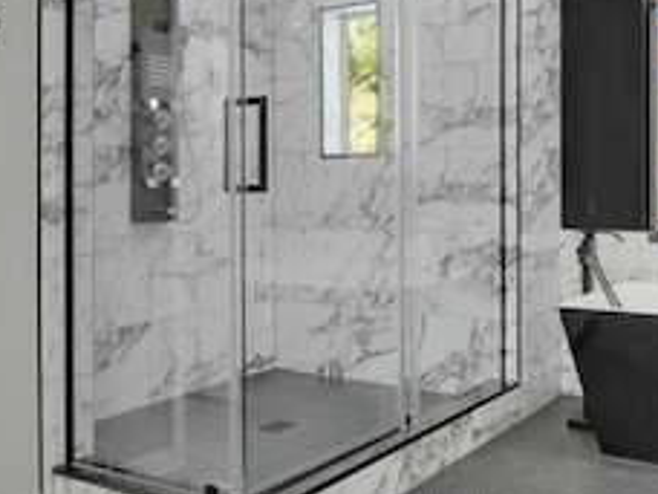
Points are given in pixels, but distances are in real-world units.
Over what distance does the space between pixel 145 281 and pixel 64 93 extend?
2.44ft

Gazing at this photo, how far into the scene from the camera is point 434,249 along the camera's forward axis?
12.1 ft

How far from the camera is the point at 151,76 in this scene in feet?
9.91

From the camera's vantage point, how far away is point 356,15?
3.60 meters

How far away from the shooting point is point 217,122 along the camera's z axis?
2.88 meters

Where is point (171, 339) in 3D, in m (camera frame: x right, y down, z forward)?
(-0.54, 0.33, 3.09)

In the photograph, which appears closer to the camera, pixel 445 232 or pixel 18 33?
pixel 18 33

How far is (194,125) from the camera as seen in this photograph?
296cm

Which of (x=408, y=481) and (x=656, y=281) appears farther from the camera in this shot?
(x=656, y=281)

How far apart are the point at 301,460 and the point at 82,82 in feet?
4.85

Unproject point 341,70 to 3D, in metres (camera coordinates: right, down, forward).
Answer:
(0.08, -0.84, 3.70)

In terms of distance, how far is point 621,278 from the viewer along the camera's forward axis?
3820 millimetres

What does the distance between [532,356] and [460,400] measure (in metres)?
0.58

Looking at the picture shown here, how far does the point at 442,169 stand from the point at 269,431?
1452 millimetres

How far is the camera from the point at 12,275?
268 centimetres

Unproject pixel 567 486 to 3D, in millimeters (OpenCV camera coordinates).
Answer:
(896, 880, 2874)

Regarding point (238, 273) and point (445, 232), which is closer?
point (238, 273)

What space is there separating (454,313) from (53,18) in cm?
207

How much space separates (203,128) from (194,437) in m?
1.07

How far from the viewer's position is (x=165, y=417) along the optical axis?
2955 mm

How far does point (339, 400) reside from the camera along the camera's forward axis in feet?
11.7
